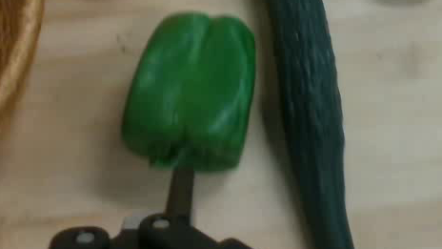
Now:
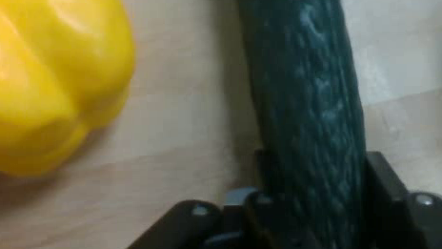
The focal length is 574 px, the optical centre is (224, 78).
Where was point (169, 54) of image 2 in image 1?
out of view
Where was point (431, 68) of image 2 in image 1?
out of view
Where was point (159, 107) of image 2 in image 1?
out of view
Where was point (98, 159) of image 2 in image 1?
out of view
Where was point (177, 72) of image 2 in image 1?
out of view
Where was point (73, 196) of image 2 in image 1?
out of view
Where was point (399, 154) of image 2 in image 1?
out of view
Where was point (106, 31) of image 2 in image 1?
out of view
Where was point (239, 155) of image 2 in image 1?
out of view
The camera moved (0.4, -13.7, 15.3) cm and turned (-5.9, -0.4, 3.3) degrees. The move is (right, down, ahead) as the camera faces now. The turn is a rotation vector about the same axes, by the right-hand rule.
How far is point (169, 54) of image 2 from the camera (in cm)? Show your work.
Match in image 1: out of view, so can't triangulate
Depth by eye ≈ 23.1 cm
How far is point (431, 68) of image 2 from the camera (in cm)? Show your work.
Match in image 1: out of view, so can't triangulate
Depth by eye ≈ 23.1 cm
